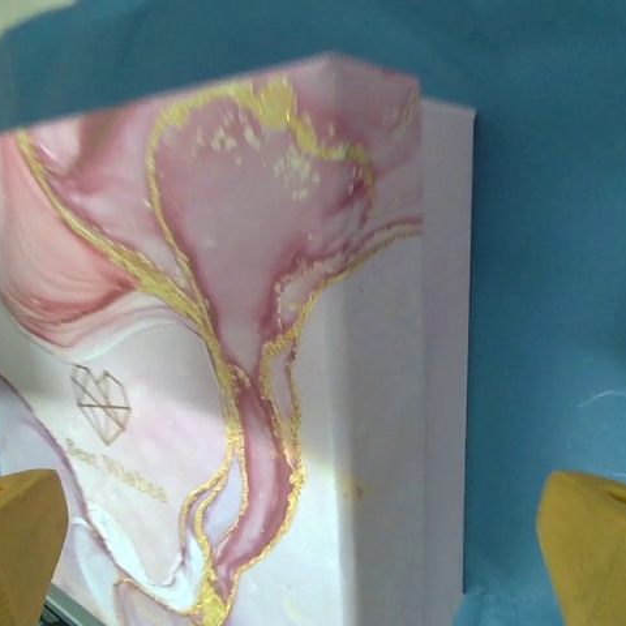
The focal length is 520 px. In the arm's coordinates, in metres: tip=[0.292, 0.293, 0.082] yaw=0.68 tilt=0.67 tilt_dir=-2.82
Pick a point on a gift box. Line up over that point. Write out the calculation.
Gift box: pixel (215, 333)
Spot straight below the gripper: (302, 495)
Error right in the image ≈ -0.017 m
Error up in the image ≈ 0.028 m
Image right, in the arm's axes = (cos(yaw), sin(yaw)) = (cos(0.68), sin(0.68)) = (0.778, 0.629)
Image up, in the arm's axes = (-sin(yaw), cos(yaw)) = (-0.629, 0.778)
Move = error right · image right + error up · image up = -0.017 · (0.778, 0.629) + 0.028 · (-0.629, 0.778) = (-0.031, 0.011) m
Target = tip + move = (0.292, 0.293) + (-0.031, 0.011) = (0.261, 0.304) m
Distance to move = √((-0.031)² + 0.011²) = 0.033 m
Lined up before the move (within 0.02 m)? 0.033 ≥ 0.02, so no
